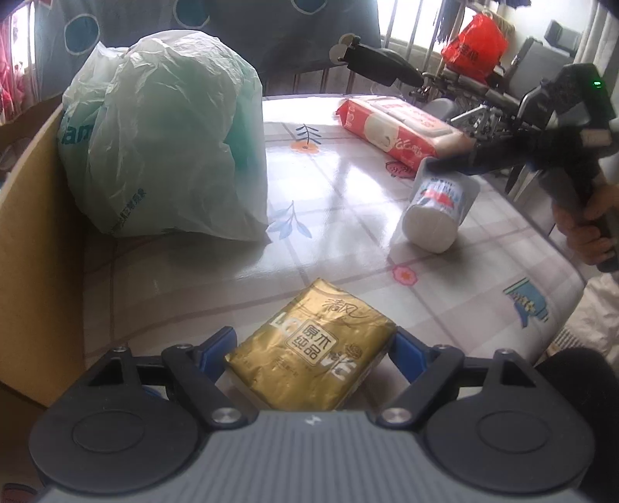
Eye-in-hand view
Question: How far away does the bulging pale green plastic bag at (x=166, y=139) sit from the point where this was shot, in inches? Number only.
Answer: 6.1

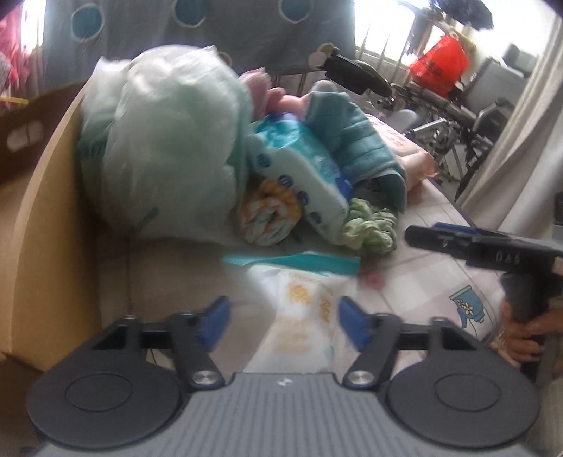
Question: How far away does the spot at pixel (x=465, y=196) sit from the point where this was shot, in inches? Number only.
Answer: 35.1

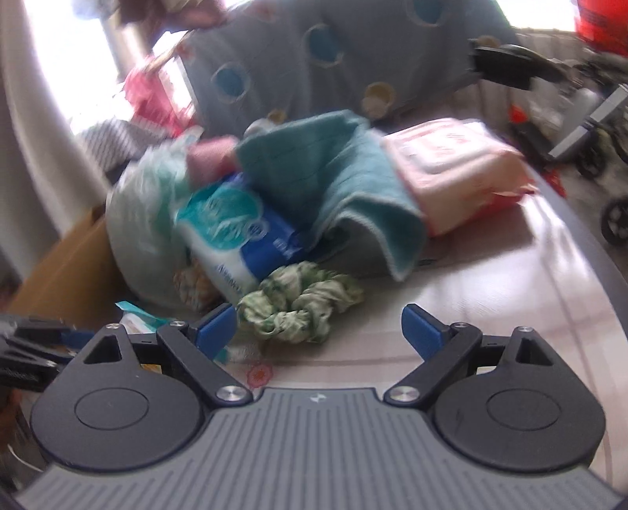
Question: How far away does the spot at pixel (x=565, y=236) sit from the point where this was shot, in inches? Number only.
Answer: 6.9

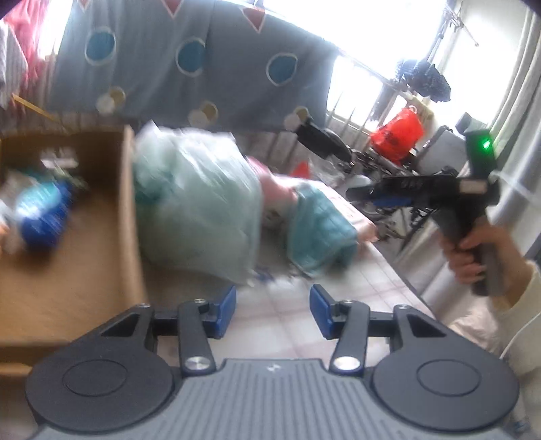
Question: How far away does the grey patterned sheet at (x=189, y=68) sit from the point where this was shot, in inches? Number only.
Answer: 46.6

